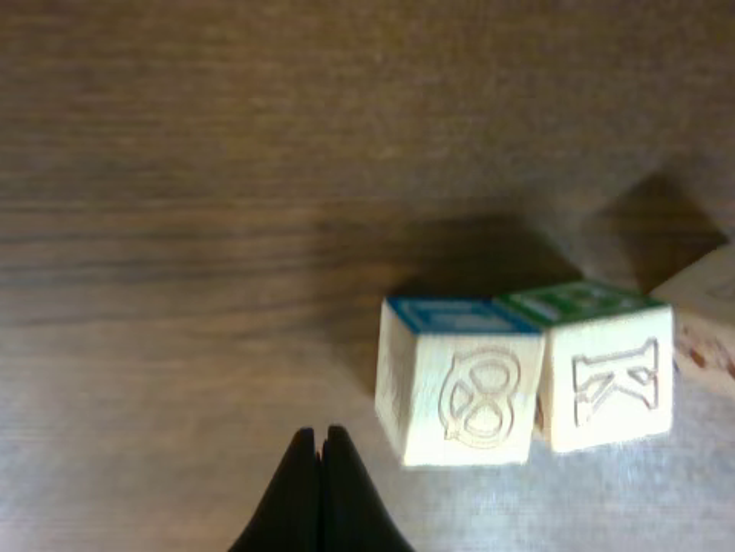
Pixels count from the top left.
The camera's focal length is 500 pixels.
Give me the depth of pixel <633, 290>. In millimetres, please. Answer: 149 millimetres.
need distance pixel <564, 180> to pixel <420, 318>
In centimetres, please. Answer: 5.7 centimetres.
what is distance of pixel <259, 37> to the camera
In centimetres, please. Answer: 11.7 centimetres.
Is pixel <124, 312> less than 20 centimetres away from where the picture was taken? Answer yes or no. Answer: Yes.
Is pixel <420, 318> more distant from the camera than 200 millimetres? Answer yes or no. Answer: No.
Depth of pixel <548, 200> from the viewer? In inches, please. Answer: 5.5 inches.
